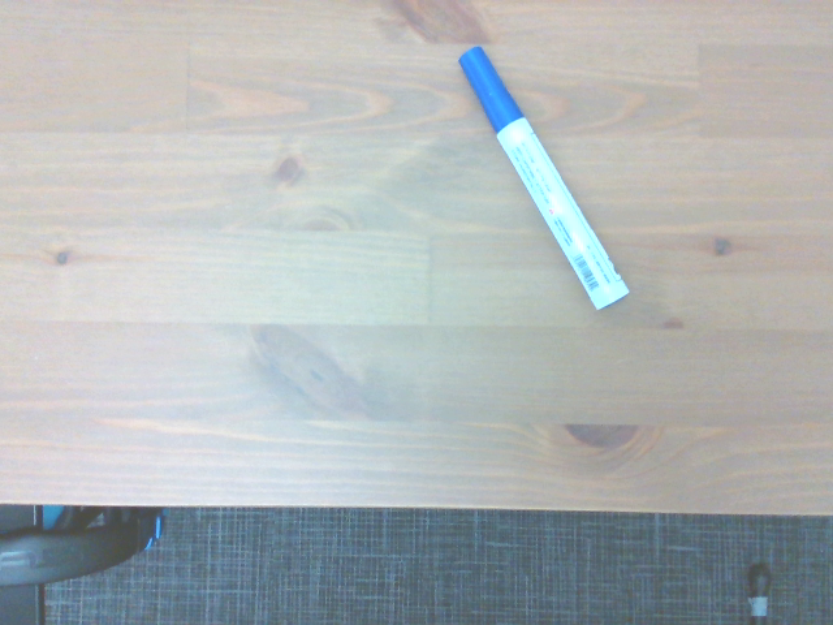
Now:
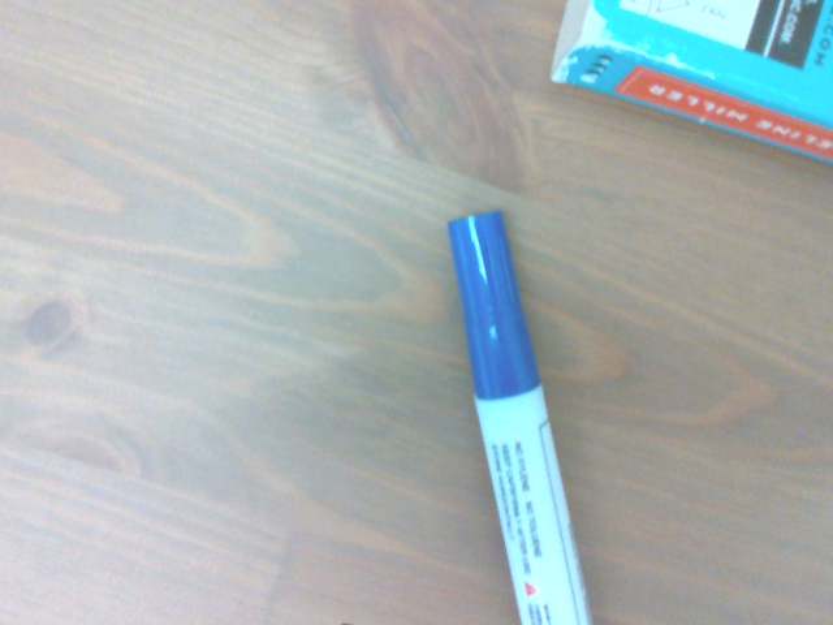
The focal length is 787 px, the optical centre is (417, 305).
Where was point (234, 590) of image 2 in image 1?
[410, 274]
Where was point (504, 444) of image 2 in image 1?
[516, 147]
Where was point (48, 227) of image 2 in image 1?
[278, 124]
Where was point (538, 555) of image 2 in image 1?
[549, 191]
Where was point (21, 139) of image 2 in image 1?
[256, 90]
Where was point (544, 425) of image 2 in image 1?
[533, 133]
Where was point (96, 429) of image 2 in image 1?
[322, 212]
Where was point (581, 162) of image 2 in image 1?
[512, 20]
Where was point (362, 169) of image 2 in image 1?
[412, 56]
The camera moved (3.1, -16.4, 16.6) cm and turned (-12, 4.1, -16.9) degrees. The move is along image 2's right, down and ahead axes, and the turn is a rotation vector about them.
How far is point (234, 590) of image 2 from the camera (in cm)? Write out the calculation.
In image 1: (410, 274)
Lens distortion: small
With the camera's turn undone = (410, 274) rotated by (12, -4.1, 16.9) degrees = (388, 98)
Shift in y = 98 - 590 = -492 px
Pixels from centre = 98 - 305 = -207 px
Depth = (focal length * move down - pixels from centre * move ahead) / shift = (787 * (-16.4) - (-207) * 16.6) / (-492) = (-12906.8 - (-3436.2)) / (-492) = -9470.6 / (-492) = 19.2 cm
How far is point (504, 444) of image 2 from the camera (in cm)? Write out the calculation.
In image 1: (516, 147)
Lens distortion: small
With the camera's turn undone = (516, 147) rotated by (12, -4.1, 16.9) degrees = (533, 0)
Shift in y = 0 - 444 = -444 px
Pixels from centre = 0 - 305 = -305 px
Depth = (focal length * move down - pixels from centre * move ahead) / shift = (787 * (-16.4) - (-305) * 16.6) / (-444) = (-12906.8 - (-5063)) / (-444) = -7843.8 / (-444) = 17.7 cm
